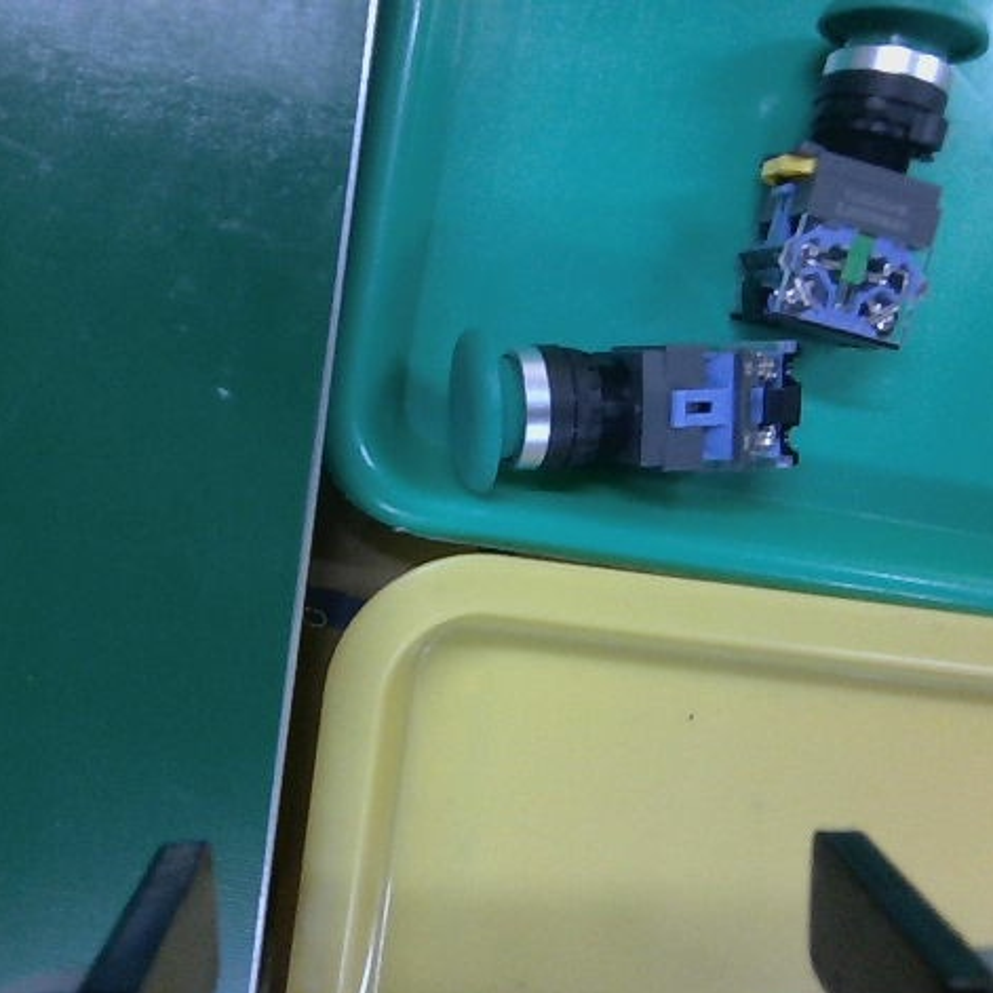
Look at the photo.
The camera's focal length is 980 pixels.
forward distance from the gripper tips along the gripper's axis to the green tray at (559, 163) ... 4 inches
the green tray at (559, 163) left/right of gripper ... right
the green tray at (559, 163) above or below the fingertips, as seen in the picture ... above
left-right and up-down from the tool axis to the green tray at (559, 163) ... right by 1 inch; up by 5 inches
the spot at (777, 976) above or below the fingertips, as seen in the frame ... below
